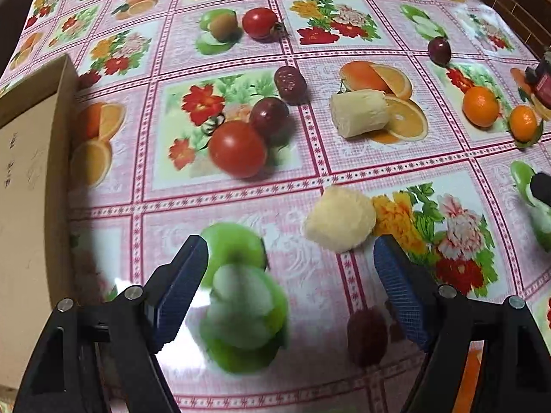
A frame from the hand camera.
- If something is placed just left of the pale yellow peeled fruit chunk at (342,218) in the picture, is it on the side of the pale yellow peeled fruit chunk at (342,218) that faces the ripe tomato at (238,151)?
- yes
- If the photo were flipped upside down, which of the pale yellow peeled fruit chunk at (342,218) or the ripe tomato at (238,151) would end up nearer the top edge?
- the pale yellow peeled fruit chunk
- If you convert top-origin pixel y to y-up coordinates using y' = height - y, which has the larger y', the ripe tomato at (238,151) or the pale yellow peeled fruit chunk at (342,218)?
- the ripe tomato
